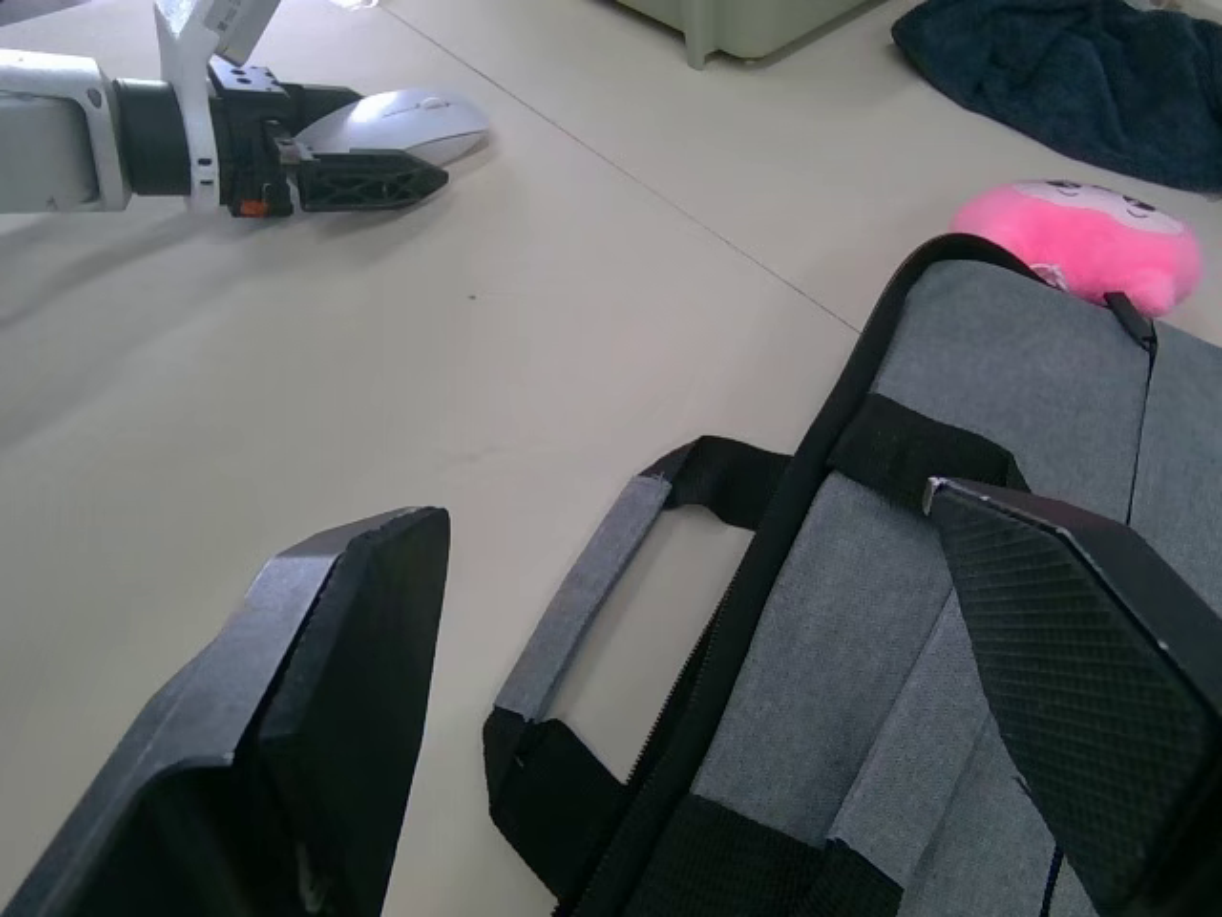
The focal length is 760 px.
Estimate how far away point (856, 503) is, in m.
0.23
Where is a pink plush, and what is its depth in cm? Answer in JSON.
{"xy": [1093, 239], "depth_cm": 30.5}
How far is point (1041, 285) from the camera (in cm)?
29.3
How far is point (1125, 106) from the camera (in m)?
0.42
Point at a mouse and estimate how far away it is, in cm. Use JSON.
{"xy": [434, 125], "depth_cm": 40.4}
